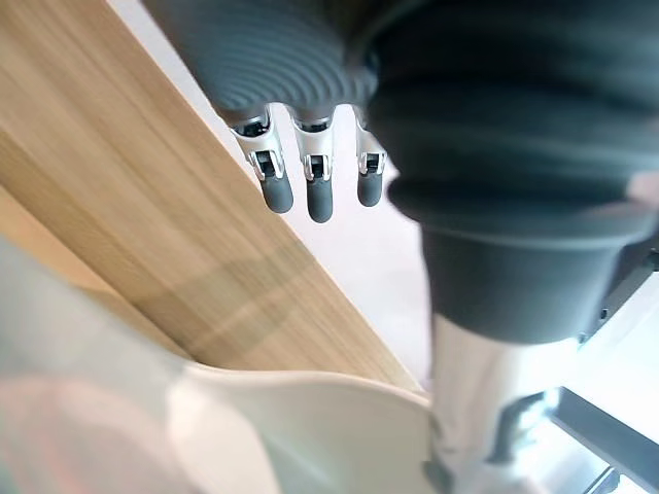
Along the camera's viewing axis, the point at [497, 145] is 5.0cm out.
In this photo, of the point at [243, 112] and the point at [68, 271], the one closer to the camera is the point at [243, 112].
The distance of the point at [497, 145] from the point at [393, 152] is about 2.0cm.
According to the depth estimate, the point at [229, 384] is 14.6cm from the camera.
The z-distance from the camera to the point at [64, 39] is 9.3cm.
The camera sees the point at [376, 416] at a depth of 15.4cm.
